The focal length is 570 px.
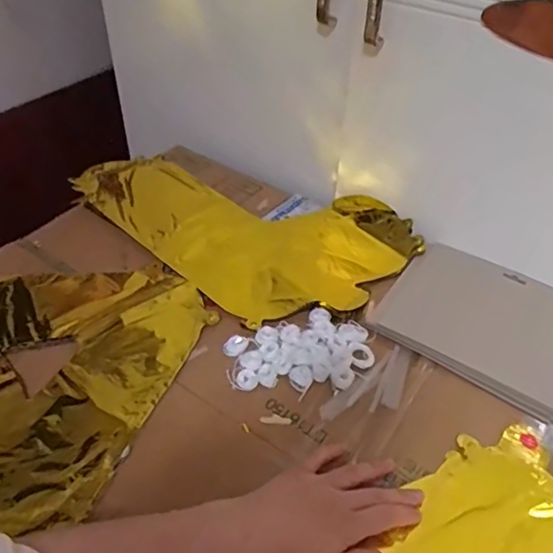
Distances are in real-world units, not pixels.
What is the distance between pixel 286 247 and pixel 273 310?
0.108m

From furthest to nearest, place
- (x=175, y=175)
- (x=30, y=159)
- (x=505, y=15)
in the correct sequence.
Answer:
(x=30, y=159)
(x=175, y=175)
(x=505, y=15)

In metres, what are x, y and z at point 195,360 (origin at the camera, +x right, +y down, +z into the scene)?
(-0.080, 0.083, 0.559)

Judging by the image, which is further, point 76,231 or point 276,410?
point 76,231

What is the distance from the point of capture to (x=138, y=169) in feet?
2.660

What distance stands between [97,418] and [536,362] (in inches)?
18.75

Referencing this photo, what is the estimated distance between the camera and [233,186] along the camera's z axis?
0.797 m

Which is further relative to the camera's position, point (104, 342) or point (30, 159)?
point (30, 159)

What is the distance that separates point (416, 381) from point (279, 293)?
0.563 feet

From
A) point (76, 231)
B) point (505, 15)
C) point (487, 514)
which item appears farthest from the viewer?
point (76, 231)

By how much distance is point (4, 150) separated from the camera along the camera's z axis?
3.318 ft

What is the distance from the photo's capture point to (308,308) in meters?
0.604

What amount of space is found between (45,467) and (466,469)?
0.353 meters

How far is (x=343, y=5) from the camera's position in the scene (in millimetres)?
619

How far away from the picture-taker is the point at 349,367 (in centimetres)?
55.3

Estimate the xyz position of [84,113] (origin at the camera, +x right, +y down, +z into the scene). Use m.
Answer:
(-0.359, -0.305, 1.068)

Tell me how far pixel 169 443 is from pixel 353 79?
0.435 m

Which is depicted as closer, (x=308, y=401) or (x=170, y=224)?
(x=308, y=401)

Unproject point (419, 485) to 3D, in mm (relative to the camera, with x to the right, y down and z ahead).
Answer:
(119, 174, 473)

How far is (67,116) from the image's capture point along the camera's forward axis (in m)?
1.053

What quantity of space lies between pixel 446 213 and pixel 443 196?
0.069 feet

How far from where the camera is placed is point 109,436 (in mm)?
491

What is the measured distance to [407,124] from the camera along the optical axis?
64.9 centimetres
